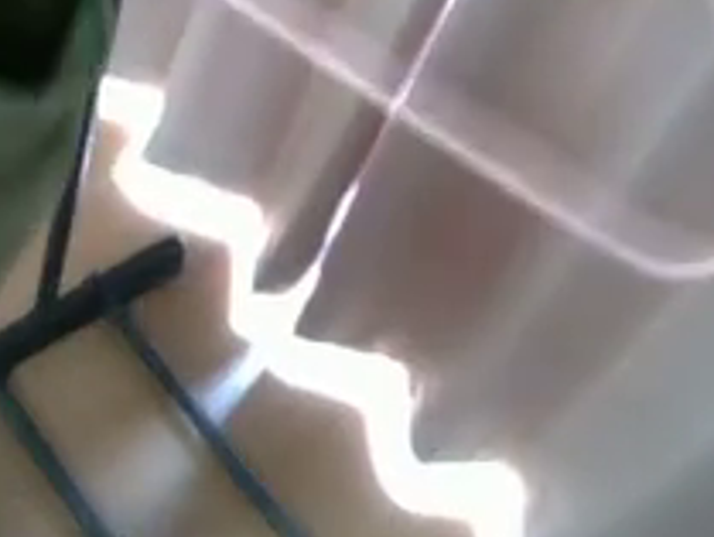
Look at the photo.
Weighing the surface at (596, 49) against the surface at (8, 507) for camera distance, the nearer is the surface at (596, 49).
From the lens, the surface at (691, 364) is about 35.7 inches away.
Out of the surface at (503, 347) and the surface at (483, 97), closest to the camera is the surface at (483, 97).
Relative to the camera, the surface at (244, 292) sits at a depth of 49.9 inches.
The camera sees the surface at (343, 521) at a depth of 46.6 inches.
